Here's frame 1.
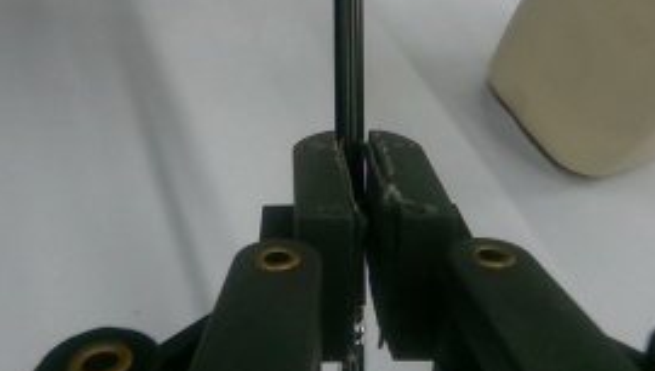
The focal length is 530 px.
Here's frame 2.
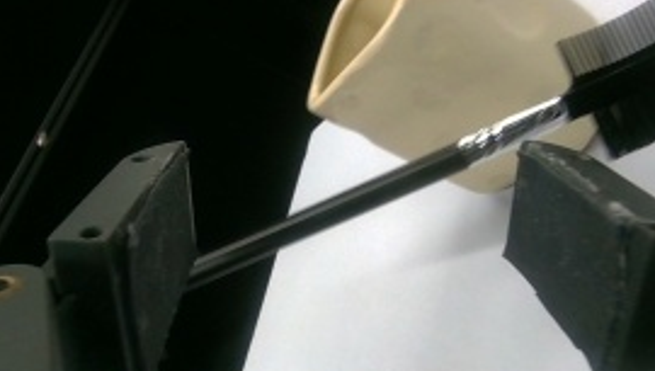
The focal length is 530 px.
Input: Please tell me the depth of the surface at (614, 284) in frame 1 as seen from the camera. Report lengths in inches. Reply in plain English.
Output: I'd estimate 8.3 inches.
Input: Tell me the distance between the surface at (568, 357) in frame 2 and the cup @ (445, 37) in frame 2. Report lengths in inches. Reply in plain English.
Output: Best guess: 5.0 inches.
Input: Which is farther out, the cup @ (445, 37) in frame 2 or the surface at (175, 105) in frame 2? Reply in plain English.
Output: It would be the surface at (175, 105) in frame 2.
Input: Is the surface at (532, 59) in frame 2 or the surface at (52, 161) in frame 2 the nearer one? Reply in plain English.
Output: The surface at (532, 59) in frame 2 is the nearer one.
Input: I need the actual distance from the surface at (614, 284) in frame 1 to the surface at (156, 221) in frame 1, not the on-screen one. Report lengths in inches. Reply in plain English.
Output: My estimate is 7.1 inches.
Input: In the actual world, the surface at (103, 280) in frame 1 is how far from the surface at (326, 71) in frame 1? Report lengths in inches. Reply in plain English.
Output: Estimated: 5.5 inches.
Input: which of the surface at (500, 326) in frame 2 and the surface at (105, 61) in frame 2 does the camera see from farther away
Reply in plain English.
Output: the surface at (105, 61) in frame 2
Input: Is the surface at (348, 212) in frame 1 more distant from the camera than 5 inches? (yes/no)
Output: no
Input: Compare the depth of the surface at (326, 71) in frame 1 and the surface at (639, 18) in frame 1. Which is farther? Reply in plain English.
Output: The surface at (326, 71) in frame 1 sits farther back.
